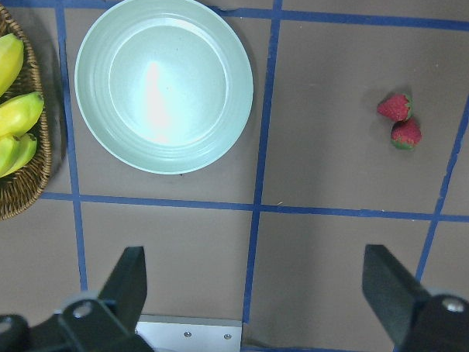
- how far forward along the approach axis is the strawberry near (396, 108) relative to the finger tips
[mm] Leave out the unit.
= 263
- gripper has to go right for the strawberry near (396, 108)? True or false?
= true
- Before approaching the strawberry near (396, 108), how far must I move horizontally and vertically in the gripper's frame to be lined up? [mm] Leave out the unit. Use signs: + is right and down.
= (170, -50)
